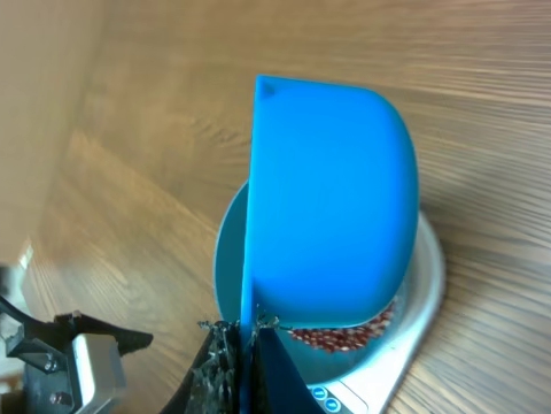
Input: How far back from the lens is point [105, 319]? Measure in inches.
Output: Depth: 23.9 in.
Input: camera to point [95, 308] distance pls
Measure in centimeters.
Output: Close to 63.4 cm.
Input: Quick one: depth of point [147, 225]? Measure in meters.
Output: 0.579 m from the camera.
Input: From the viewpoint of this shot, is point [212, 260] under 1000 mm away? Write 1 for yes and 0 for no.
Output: 1
